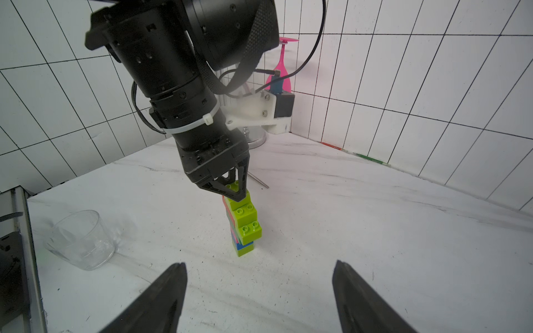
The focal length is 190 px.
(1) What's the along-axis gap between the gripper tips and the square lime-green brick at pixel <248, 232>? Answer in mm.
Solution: 136 millimetres.
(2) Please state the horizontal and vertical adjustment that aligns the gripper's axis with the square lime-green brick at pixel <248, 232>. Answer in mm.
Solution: Move 17 millimetres to the left and 110 millimetres down.
